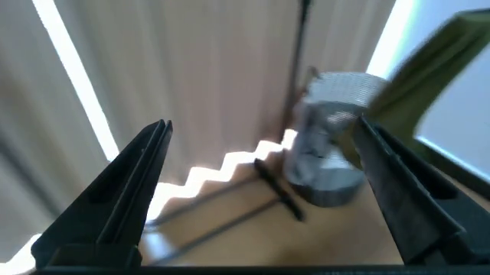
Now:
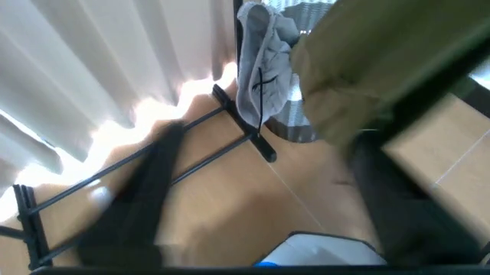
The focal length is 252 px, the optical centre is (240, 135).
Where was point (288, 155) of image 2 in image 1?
[316, 216]
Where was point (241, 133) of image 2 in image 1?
[275, 196]
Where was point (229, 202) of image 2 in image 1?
[266, 254]
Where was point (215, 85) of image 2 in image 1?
[252, 157]
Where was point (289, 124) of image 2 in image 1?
[318, 188]
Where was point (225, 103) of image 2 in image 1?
[260, 171]
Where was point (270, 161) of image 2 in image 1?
[301, 220]
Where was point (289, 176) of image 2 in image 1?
[316, 234]
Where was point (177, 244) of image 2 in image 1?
out of view
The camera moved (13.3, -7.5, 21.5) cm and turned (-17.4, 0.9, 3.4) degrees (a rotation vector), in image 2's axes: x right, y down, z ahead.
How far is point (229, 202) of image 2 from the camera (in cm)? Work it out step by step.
Match in image 1: (266, 254)
Lens distortion: small
Without the rotation = (266, 254) rotated by (17.4, -0.9, -3.4) degrees = (264, 168)
Parallax in x = 264 - 229 = 35 px
Pixels from centre = 264 - 240 = 24 px
Depth = (focal length * move right - pixels from centre * move ahead) / parallax = (252 * 13.3 - 24 * 21.5) / 35 = (3351.6 - 516) / 35 = 2835.6 / 35 = 81.0 cm
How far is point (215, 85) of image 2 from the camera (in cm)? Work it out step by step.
Match in image 1: (252, 157)
Lens distortion: small
Without the rotation = (252, 157) rotated by (17.4, -0.9, -3.4) degrees = (247, 79)
Parallax in x = 247 - 215 = 32 px
Pixels from centre = 247 - 240 = 7 px
Depth = (focal length * move right - pixels from centre * move ahead) / parallax = (252 * 13.3 - 7 * 21.5) / 32 = (3351.6 - 150.5) / 32 = 3201.1 / 32 = 100.0 cm
